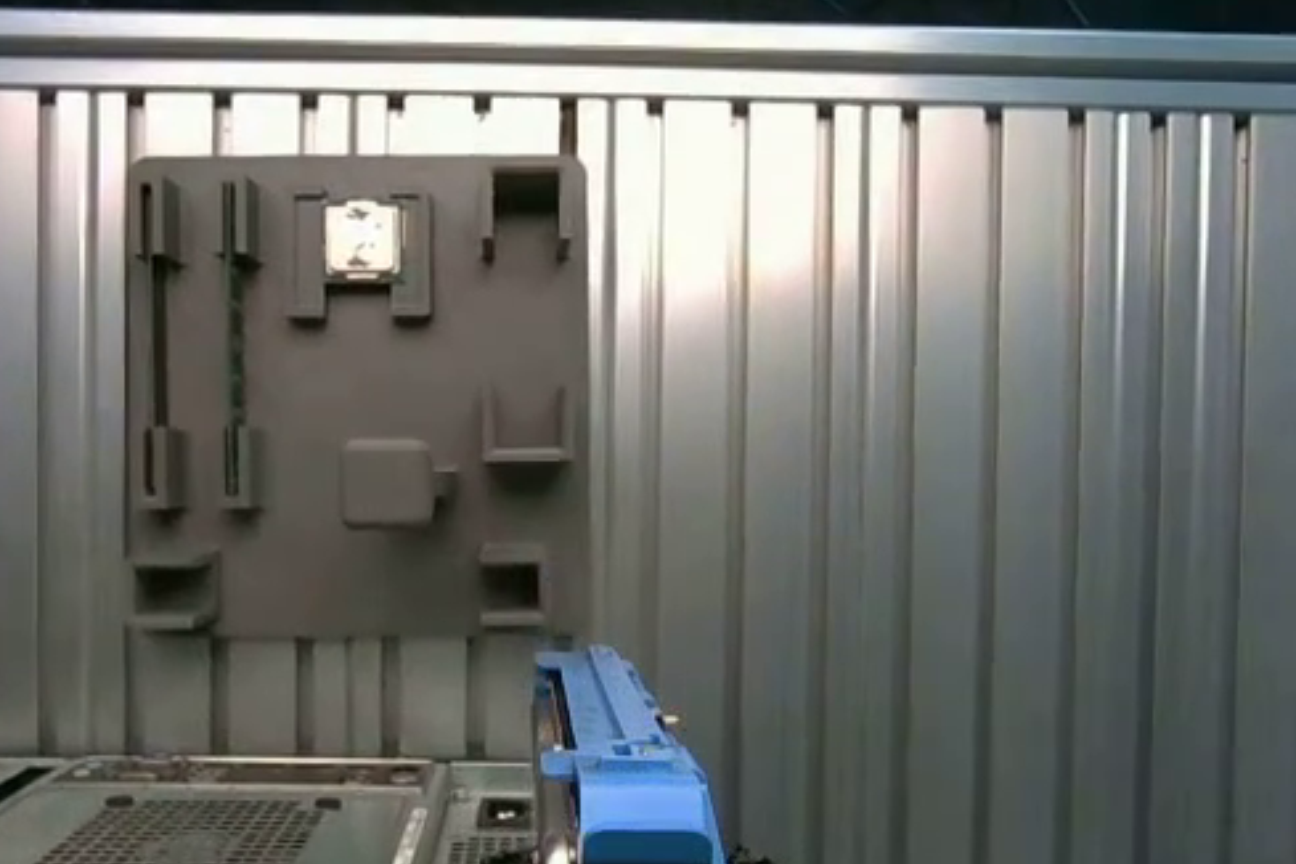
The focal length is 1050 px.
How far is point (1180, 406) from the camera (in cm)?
48.7
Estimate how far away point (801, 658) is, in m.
0.48
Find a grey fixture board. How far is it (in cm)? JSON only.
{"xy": [361, 327], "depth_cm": 46.8}
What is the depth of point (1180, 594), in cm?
48.9
